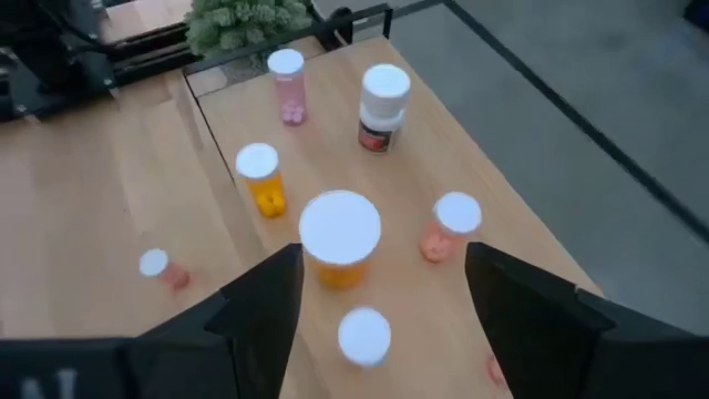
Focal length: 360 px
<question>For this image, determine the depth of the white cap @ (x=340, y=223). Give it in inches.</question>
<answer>Somewhere near 8 in.</answer>
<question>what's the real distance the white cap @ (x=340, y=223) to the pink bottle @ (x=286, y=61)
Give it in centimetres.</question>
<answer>That's roughly 14 cm.</answer>
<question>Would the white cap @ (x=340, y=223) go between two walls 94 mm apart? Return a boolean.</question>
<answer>True</answer>
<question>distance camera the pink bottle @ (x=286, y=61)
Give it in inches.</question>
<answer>That's 11 in.</answer>
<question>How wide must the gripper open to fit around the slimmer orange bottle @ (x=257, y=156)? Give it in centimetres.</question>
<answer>2 cm</answer>
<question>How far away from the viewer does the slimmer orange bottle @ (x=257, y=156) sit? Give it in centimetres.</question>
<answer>Roughly 22 cm.</answer>
